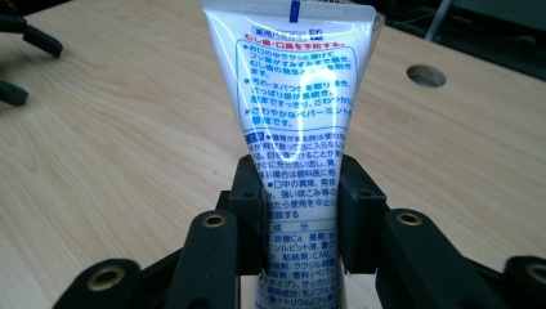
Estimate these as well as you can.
Seen from the camera, the surface at 25,140 lies at a depth of 28.6 centimetres.
The surface at 197,232 and the surface at 25,140 are 32.7 centimetres apart.
The direct distance between the surface at 238,40 and the surface at 72,112 works out to 31.3 centimetres.
